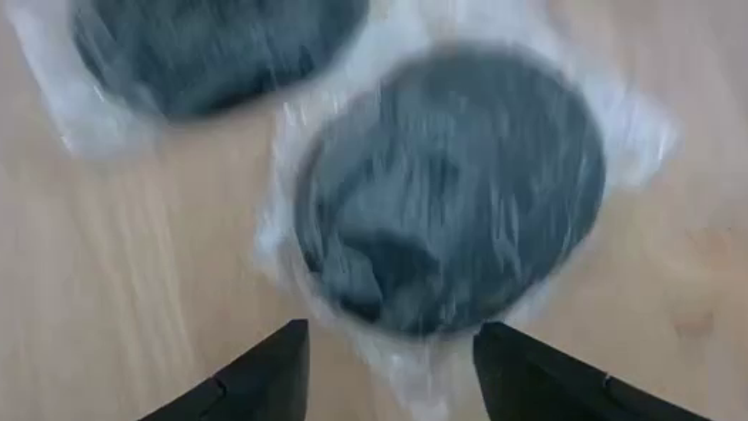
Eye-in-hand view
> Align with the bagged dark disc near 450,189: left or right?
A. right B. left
A.
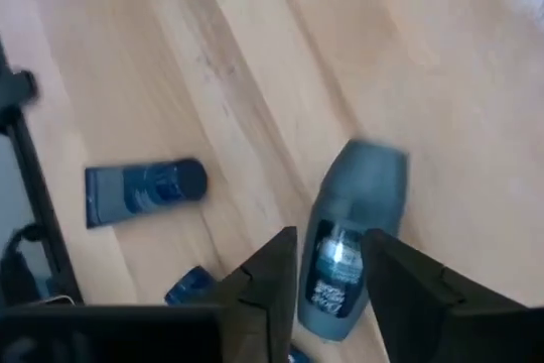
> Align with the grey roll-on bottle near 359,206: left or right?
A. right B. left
A.
